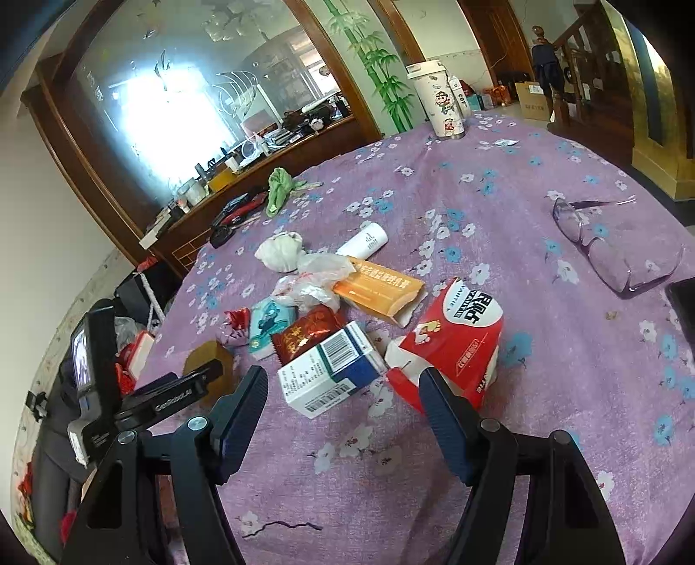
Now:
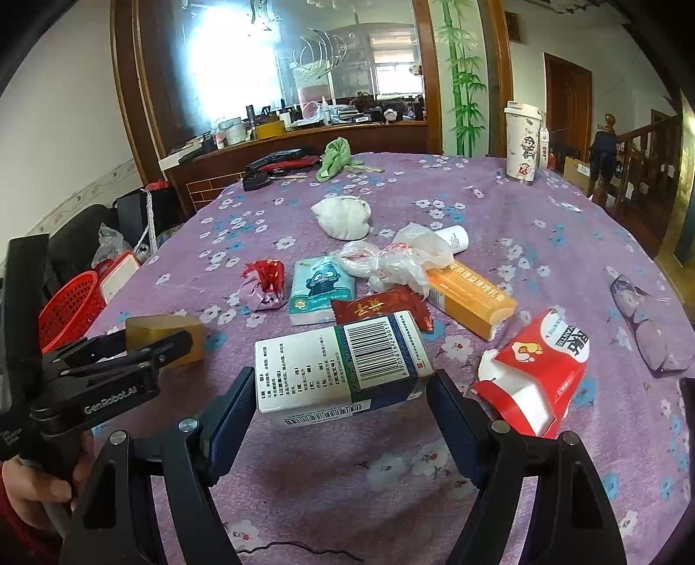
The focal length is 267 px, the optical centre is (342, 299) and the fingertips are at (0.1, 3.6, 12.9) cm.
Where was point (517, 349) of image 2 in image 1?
[419, 331]
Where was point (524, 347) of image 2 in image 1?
[425, 327]
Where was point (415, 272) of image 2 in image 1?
[317, 294]
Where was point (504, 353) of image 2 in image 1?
[408, 338]
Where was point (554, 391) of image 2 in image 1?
[454, 366]
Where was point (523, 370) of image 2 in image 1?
[420, 352]
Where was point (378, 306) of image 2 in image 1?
[298, 331]
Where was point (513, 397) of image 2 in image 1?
[413, 381]
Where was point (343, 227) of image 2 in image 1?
[283, 262]
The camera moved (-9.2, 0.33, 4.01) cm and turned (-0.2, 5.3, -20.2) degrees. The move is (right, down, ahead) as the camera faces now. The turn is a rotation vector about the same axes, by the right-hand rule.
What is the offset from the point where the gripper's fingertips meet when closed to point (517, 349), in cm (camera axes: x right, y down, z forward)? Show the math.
Match in image 1: (419, 331)
Lens distortion: too large to triangulate
Depth ≈ 15.2 cm
Right of the camera ≈ 12.0 cm
Down from the camera ≈ 3.4 cm
Offset = (right, down, depth) − fingertips = (12.0, 3.4, 15.2) − (0.1, 3.6, 12.9) = (11.9, -0.2, 2.3) cm
Between the fingers? no
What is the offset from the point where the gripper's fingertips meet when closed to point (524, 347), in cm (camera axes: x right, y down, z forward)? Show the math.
Match in image 1: (425, 327)
Lens distortion: too large to triangulate
Depth ≈ 15.0 cm
Right of the camera ≈ 12.5 cm
Down from the camera ≈ 3.3 cm
Offset = (right, down, depth) − fingertips = (12.5, 3.3, 15.0) − (0.1, 3.6, 12.9) = (12.4, -0.3, 2.1) cm
Between the fingers? no
